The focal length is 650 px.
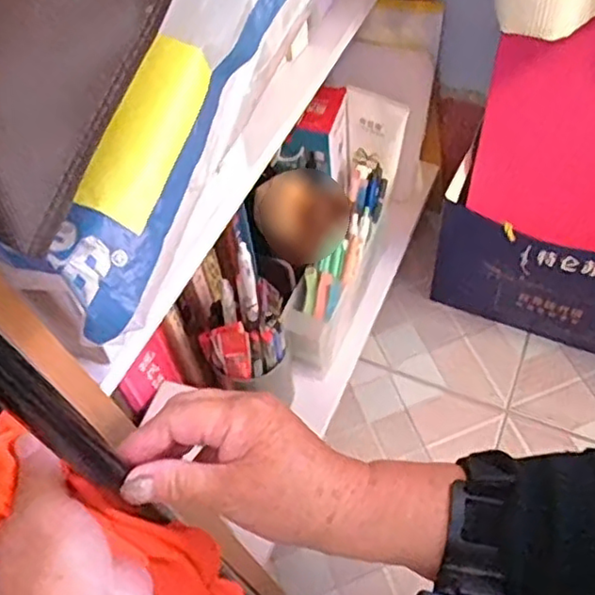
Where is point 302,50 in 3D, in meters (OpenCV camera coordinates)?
(0.004, -0.203, 0.528)

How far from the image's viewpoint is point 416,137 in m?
0.853

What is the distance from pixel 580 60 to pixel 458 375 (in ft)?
1.307

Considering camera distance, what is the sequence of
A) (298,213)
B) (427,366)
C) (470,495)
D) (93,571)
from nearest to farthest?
(93,571) < (470,495) < (298,213) < (427,366)

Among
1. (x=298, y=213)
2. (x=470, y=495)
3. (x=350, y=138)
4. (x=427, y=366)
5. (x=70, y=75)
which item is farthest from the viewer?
(x=427, y=366)

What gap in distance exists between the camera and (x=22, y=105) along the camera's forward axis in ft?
0.789

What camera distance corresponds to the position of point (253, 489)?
0.315 metres

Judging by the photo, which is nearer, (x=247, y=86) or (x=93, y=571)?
(x=93, y=571)

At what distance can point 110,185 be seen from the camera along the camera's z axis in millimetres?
263

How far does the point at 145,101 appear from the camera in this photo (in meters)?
0.273

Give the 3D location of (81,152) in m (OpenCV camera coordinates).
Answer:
(-0.077, -0.052, 0.239)

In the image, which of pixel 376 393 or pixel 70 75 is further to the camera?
pixel 376 393

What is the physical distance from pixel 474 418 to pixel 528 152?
0.323 meters

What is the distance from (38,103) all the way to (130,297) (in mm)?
79

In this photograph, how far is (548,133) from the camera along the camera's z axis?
2.334 feet

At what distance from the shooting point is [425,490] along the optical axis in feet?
1.063

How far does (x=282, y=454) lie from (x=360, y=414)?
495 mm

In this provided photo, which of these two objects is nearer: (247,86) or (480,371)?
(247,86)

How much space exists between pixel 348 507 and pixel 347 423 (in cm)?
48.1

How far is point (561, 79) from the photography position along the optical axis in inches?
25.01

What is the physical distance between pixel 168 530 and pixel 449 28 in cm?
60.7

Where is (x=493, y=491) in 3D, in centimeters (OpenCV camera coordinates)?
(9.6, 9.5, 31.8)

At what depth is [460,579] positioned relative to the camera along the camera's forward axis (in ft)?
1.035
